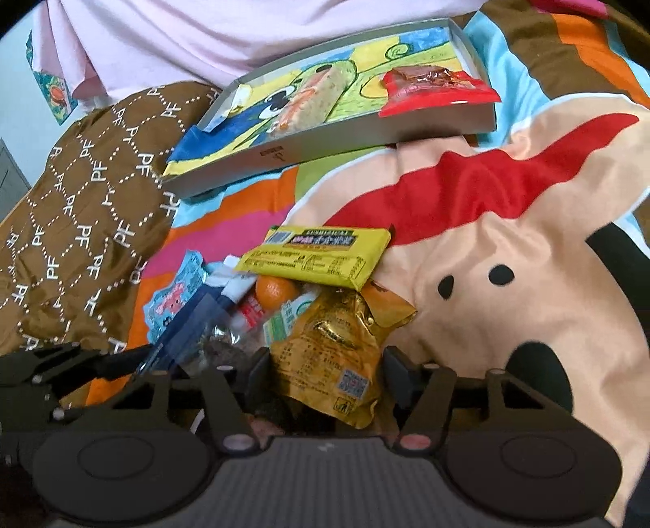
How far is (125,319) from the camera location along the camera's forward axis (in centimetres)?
28.4

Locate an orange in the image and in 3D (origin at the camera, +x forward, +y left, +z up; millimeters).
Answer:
(275,291), at (213, 37, -7)

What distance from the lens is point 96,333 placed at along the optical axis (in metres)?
0.260

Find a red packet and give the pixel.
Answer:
(434, 87)

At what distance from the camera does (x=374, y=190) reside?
210mm

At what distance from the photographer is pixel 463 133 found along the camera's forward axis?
19.1 cm

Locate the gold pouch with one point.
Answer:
[329, 353]

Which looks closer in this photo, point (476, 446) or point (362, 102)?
point (476, 446)

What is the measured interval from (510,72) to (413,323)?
0.771 feet

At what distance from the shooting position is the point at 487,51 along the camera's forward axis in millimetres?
190

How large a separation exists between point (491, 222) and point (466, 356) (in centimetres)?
7.9

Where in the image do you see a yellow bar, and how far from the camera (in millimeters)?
[321, 256], 191 millimeters

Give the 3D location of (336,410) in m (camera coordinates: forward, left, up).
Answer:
(0.114, -0.004, -0.052)

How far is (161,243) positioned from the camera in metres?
0.330

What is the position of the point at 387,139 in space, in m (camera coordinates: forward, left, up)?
(0.212, -0.046, 0.111)

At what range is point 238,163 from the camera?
26.2 centimetres

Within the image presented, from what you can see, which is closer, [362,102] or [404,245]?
[404,245]

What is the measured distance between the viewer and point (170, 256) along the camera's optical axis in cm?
29.3

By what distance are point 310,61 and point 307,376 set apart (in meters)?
0.450

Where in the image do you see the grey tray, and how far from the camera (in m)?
(284,152), 0.243 m

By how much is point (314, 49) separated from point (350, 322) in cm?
41.8

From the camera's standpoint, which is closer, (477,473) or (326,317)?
(477,473)
